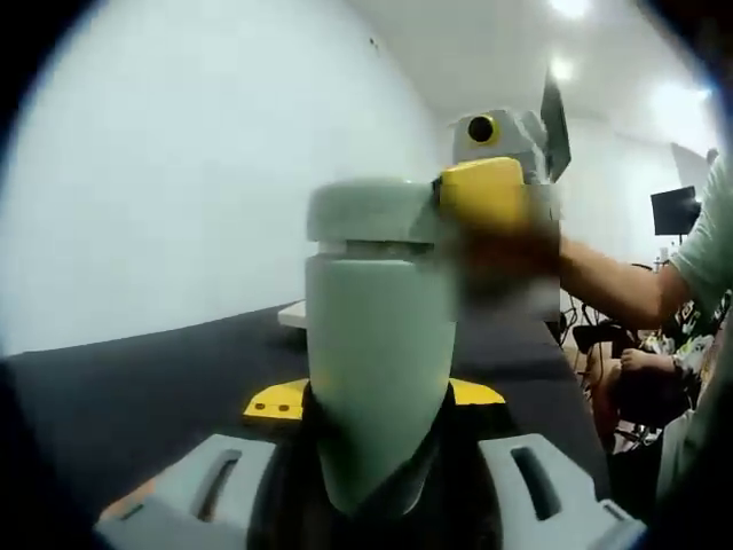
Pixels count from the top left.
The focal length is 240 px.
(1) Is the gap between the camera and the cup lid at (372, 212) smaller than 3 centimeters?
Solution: No
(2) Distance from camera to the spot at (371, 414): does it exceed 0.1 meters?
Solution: No
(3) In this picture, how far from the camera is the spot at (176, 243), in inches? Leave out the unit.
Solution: 15.6
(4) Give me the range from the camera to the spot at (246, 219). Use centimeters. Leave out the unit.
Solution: 56.6
